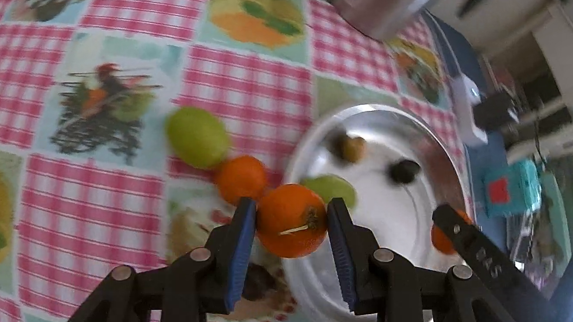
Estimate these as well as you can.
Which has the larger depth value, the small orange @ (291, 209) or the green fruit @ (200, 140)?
the green fruit
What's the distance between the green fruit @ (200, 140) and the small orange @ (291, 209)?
8.5 centimeters
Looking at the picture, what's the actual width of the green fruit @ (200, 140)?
3.8 centimeters
